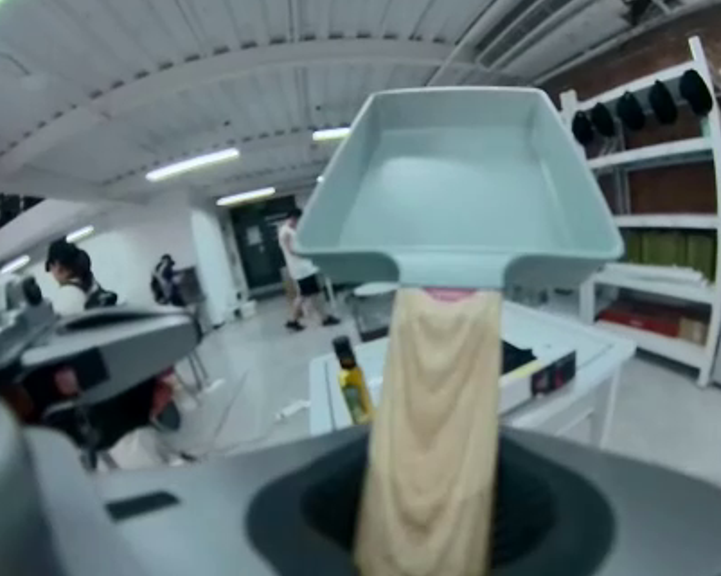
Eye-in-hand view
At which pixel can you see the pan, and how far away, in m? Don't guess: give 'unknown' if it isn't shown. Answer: (453, 204), 0.16 m
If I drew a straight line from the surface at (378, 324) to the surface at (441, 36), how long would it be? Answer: Roughly 2.63 m
